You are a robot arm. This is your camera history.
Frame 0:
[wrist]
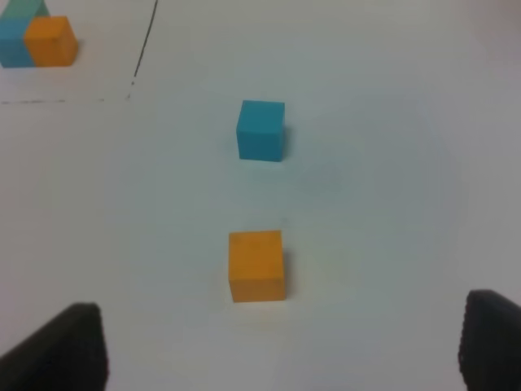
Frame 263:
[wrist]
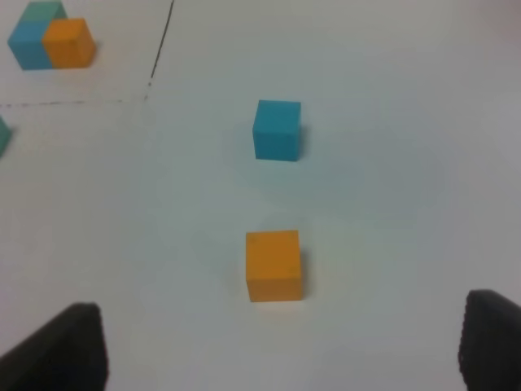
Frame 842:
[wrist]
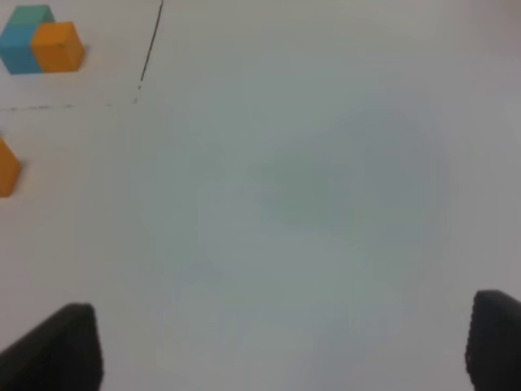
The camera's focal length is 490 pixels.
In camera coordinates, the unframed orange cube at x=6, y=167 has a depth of 0.450 meters.
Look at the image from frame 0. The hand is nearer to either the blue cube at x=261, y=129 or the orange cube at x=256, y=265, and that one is the orange cube.
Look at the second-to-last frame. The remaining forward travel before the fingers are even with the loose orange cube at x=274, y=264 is 0.216 meters.
